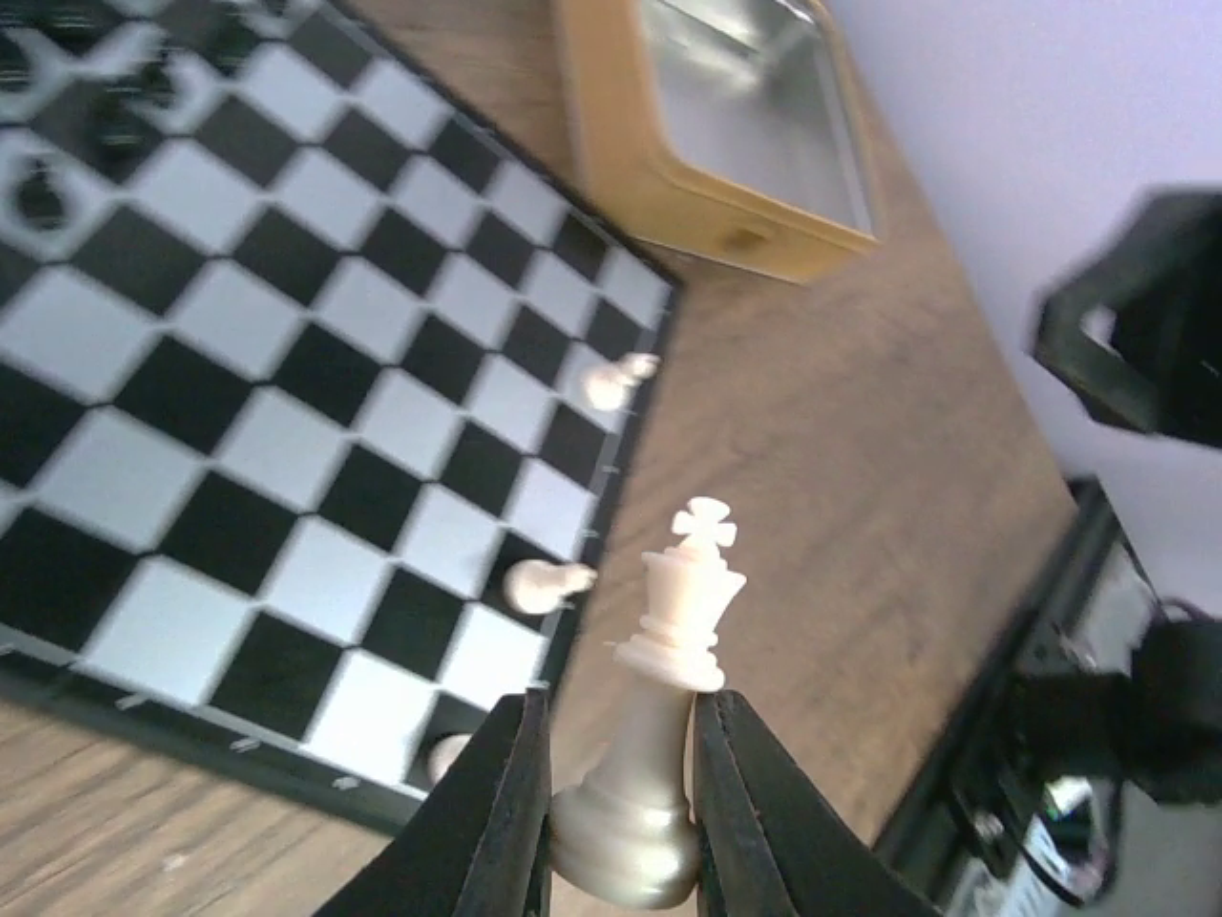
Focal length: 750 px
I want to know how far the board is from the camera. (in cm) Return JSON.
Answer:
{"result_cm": 25.5}
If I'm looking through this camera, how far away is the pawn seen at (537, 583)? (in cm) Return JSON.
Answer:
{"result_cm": 26.8}
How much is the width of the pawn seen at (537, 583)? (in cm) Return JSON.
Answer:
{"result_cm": 1.8}
